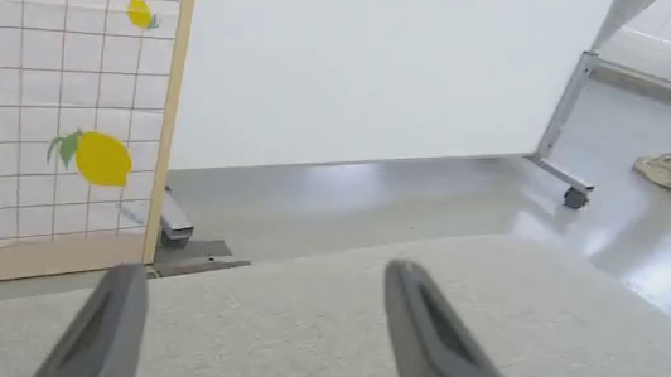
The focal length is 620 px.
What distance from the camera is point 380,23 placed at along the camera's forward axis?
126.5cm

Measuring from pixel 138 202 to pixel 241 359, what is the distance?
0.609m

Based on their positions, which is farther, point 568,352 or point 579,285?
point 579,285

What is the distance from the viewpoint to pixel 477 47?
4.828 feet

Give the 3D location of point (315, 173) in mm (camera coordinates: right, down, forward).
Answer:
(-54, -38, 1507)

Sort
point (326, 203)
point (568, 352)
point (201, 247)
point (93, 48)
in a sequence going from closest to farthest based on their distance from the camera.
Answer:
1. point (568, 352)
2. point (93, 48)
3. point (201, 247)
4. point (326, 203)

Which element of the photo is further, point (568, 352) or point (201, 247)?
point (201, 247)

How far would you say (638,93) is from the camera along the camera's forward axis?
332.5 cm

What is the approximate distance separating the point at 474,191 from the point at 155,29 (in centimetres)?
110.0

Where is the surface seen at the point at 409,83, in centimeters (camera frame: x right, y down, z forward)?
(15.0, -22.6, 140.1)

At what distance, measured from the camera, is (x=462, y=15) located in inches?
54.76

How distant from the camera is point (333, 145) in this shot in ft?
4.470

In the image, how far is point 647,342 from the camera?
0.529m

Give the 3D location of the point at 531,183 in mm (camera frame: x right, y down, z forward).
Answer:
(549, -12, 1878)

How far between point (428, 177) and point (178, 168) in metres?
0.759

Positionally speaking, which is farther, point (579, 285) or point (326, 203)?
point (326, 203)

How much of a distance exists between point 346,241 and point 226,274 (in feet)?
2.751

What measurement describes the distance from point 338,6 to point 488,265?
73.9 cm

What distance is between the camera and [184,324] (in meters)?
0.371

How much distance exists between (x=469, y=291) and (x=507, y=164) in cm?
148.4

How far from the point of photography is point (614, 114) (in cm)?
286.3

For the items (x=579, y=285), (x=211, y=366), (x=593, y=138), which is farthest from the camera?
(x=593, y=138)

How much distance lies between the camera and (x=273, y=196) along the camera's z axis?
134.7 centimetres
